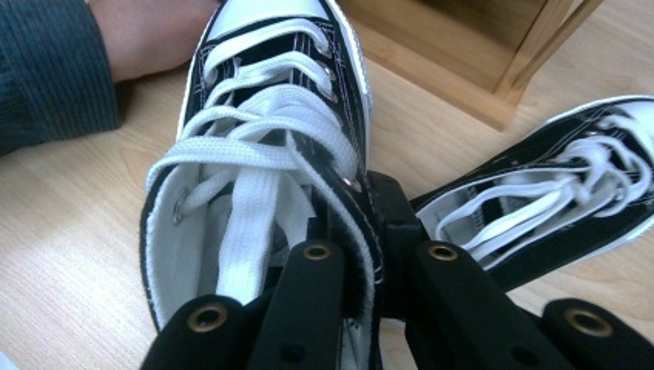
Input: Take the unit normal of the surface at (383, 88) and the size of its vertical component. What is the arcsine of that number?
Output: 90 deg
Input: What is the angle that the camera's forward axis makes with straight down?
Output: 22 deg
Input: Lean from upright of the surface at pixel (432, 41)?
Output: 89 deg
